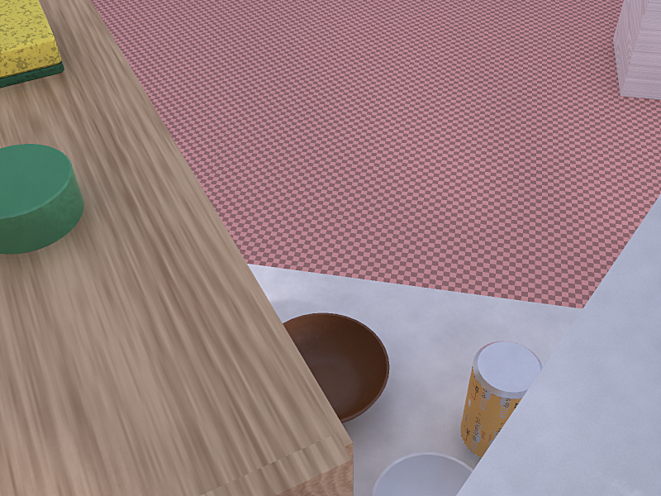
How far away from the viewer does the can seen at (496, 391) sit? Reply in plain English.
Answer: Its depth is about 2.2 feet.
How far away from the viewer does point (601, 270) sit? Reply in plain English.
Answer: Its depth is about 5.8 feet.
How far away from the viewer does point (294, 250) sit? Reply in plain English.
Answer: Its depth is about 6.0 feet.
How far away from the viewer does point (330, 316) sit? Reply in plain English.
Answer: Its depth is about 2.8 feet.
